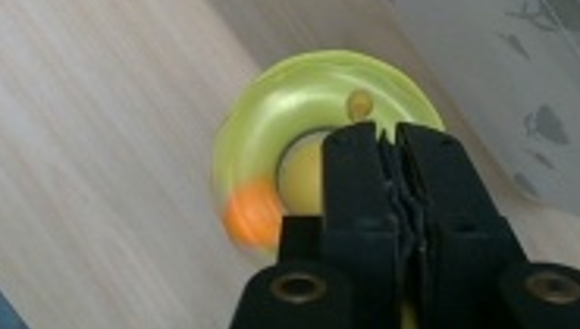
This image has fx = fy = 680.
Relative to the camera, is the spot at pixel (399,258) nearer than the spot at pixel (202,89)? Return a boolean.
True
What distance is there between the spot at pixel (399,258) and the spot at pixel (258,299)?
0.9 inches.
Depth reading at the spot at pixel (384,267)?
3.3 inches.
